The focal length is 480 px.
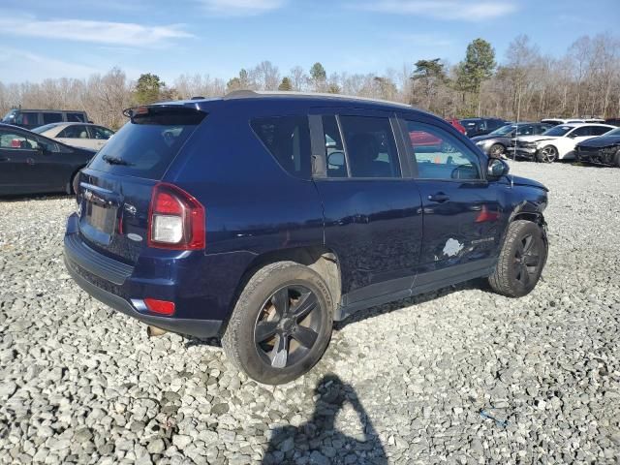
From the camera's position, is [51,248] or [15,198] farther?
[15,198]

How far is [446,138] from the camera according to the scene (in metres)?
4.26

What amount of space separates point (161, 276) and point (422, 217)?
200 cm

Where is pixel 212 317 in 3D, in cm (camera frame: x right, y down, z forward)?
(-58, 50, 286)

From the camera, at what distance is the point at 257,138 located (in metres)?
3.05

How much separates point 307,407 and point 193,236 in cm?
129

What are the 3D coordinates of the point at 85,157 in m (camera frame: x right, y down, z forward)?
(-4.42, -1.48, 9.52)

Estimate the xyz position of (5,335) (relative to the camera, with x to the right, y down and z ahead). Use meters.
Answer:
(-2.32, 0.79, 3.67)

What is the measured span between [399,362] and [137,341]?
200cm

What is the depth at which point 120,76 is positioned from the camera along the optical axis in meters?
39.9

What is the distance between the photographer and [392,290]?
374cm

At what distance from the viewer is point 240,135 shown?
9.80 feet

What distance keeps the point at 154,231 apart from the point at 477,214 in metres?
2.74

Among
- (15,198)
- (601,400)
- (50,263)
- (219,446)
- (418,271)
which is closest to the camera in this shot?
(219,446)

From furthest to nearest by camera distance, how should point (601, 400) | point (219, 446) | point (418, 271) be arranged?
1. point (418, 271)
2. point (601, 400)
3. point (219, 446)

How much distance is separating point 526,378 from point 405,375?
853mm

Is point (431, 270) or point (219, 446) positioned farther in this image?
point (431, 270)

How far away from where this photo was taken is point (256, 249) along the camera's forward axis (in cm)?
288

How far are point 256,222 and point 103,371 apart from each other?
5.04 ft

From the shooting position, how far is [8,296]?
4.38 m

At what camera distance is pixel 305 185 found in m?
3.13

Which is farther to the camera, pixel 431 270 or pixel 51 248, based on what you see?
pixel 51 248

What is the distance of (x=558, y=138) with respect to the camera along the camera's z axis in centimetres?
2003
